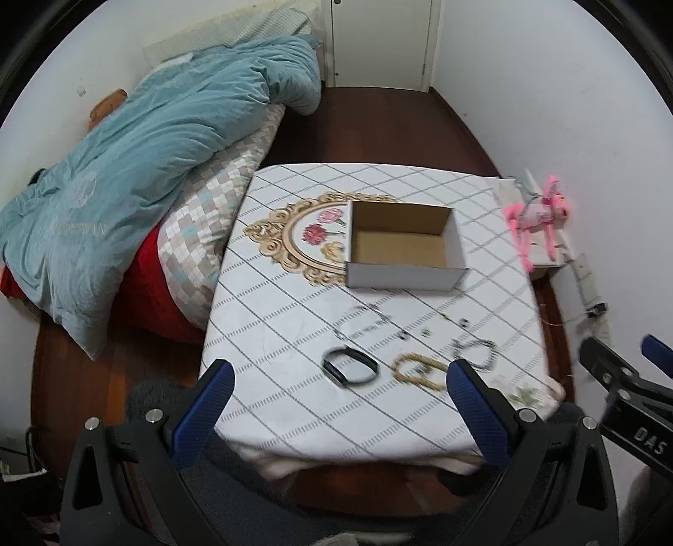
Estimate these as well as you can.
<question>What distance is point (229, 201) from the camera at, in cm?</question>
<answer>Maybe 50.3 centimeters.</answer>
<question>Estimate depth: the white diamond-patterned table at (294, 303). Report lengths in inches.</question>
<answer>It's about 15.5 inches away.</answer>
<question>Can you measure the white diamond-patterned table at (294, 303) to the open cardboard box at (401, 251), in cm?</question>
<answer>About 20.0 centimeters apart.</answer>
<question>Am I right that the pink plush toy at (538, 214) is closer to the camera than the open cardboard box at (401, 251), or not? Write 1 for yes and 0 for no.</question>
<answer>0</answer>
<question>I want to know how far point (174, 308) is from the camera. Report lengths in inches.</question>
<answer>18.5 inches, roughly.</answer>
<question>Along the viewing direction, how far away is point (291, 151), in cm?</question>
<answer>Roughly 130.0 centimeters.</answer>
